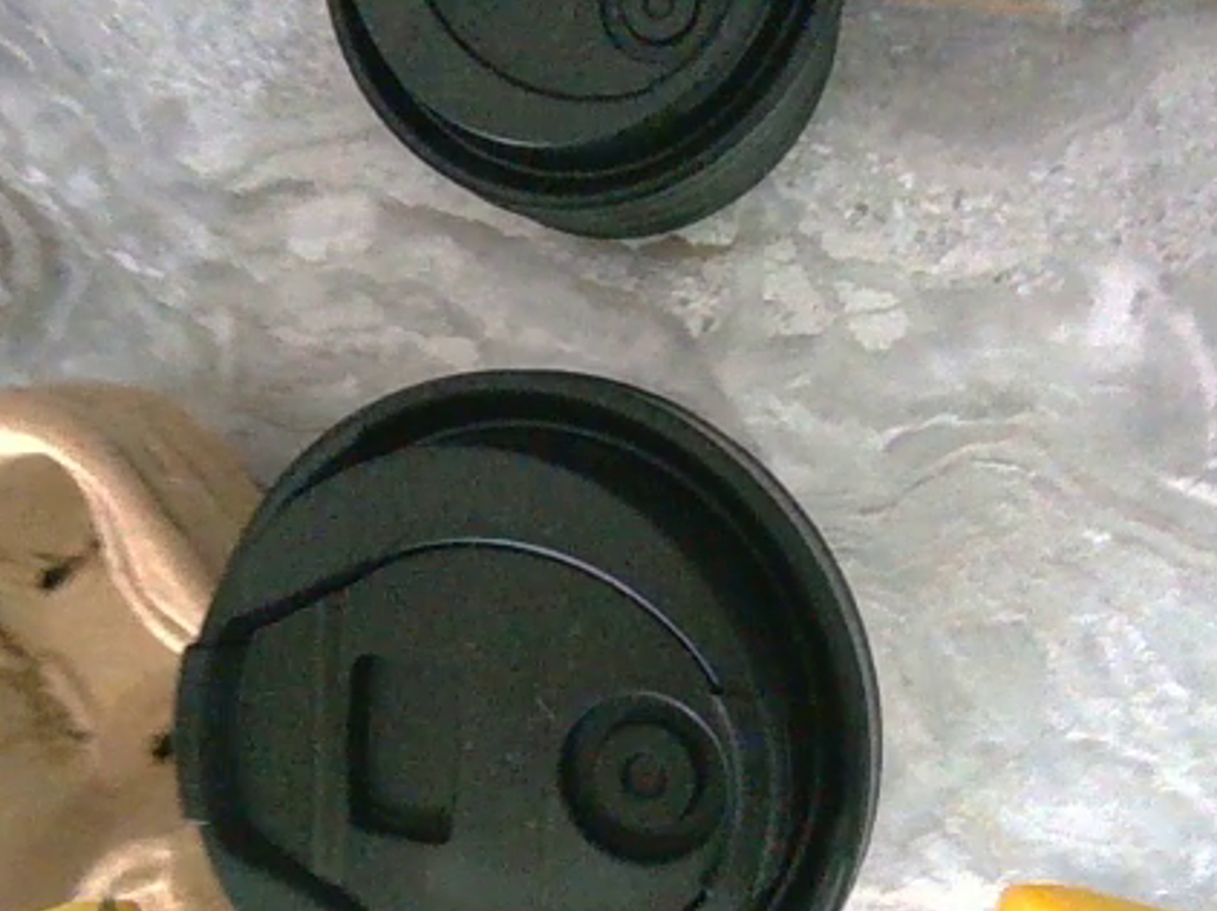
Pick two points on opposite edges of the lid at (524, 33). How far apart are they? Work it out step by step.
Physical size ≈ 8.5 cm
Endpoints: (338, 33), (837, 33)
Size in pixels = 837 - 338 = 499 px
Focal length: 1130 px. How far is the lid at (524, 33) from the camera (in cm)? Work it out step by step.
Depth = focal length × physical size / size in pixels = 1130 × 8.5 / 499 = 19.2 cm
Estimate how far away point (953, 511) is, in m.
0.232
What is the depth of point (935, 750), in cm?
23.8
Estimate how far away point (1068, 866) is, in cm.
23.3
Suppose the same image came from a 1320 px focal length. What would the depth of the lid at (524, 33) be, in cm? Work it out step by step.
Depth = focal length × physical size / size in pixels = 1320 × 8.5 / 499 = 22.5 cm
